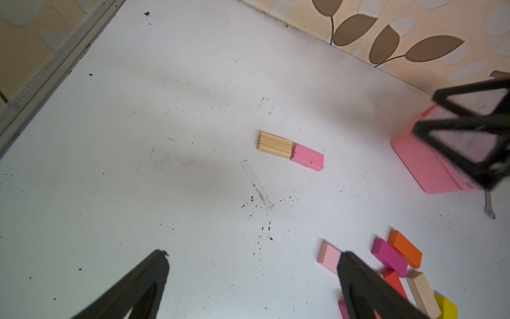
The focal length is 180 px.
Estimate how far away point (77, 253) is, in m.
0.205
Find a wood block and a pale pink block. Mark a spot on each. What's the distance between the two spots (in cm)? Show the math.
Wood block: at (397, 240), depth ≈ 31.8 cm
Pale pink block: at (328, 258), depth ≈ 27.1 cm
Offset in the image plane ≈ 14.4 cm
Depth offset = 31.8 − 27.1 = 4.7 cm
Straight-line distance = √(offset in the image plane² + depth offset²) = √(14.4² + 4.7²) = 15.1 cm
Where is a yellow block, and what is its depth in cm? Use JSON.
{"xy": [449, 308], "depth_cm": 30.2}
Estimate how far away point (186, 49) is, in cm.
34.4
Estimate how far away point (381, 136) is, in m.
0.421
